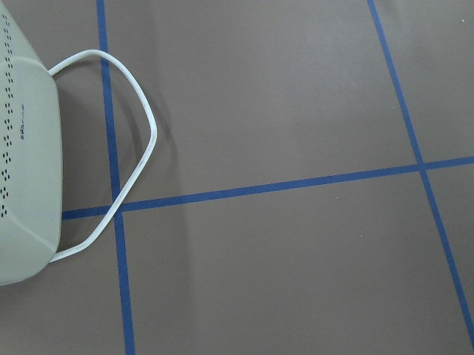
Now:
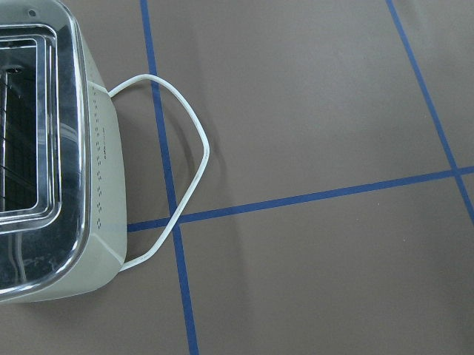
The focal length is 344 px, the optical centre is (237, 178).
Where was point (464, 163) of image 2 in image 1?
[430, 158]
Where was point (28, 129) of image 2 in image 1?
out of view
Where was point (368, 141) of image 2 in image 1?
[331, 131]
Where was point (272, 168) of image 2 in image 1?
[226, 157]
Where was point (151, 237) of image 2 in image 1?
[89, 225]
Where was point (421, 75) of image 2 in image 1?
[392, 63]
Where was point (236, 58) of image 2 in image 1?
[195, 36]
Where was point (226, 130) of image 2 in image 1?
[179, 114]
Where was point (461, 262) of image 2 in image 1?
[419, 261]
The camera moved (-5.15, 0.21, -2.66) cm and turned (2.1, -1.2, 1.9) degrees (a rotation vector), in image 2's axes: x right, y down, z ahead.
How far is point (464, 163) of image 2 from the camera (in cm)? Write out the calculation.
Match in image 1: (430, 158)
Lens distortion: small
With the camera's turn undone = (430, 158) rotated by (-2.1, 1.2, -1.9) degrees = (439, 164)
Parallax in x = 439 − 464 = -25 px
Pixels from centre = 439 − 237 = 202 px
Depth = (focal length × move right − pixels from centre × move ahead) / parallax = (344 × (-5.15) − 202 × (-2.66)) / (-25) = (-1771.6 − (-537.32)) / (-25) = -1234.28 / (-25) = 49.4 cm
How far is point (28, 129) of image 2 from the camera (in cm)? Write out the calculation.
Match in image 1: out of view, so can't triangulate
Estimated depth ≈ 33.8 cm
